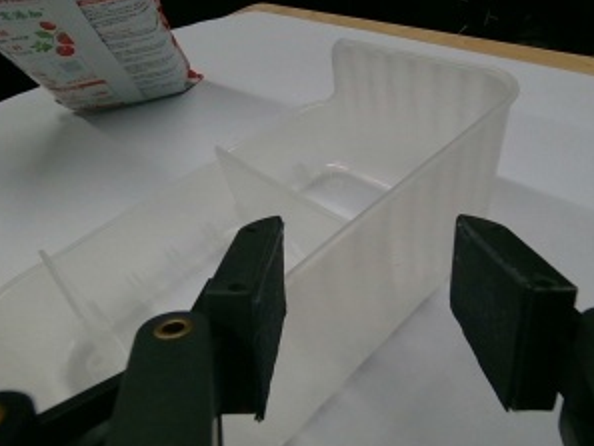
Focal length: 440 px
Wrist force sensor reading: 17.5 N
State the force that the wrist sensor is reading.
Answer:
The wrist force sensor reads 17.5 N.
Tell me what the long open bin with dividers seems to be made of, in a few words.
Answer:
Translucent plastic
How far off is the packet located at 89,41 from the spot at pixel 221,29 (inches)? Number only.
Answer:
10
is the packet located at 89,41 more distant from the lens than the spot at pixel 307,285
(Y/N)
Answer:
Y
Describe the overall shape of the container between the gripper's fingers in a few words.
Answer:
Long, open-topped rectangular box
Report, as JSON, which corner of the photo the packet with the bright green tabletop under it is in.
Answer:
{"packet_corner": "top left", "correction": "the tabletop under the packet is white, not bright green"}
